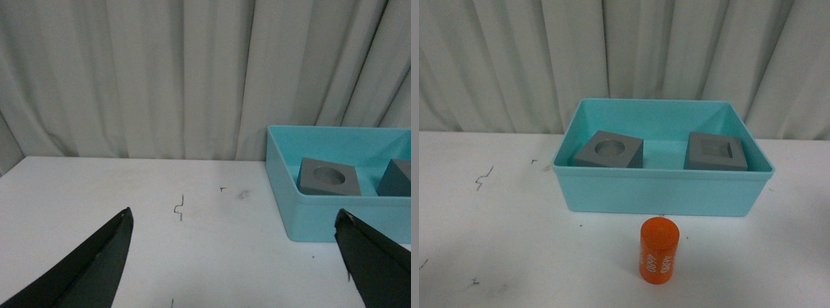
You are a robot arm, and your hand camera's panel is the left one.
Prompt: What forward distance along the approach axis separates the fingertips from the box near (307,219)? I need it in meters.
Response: Around 0.204 meters to go.

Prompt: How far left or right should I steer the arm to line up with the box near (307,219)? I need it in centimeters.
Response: Should be 14.4 centimeters right.

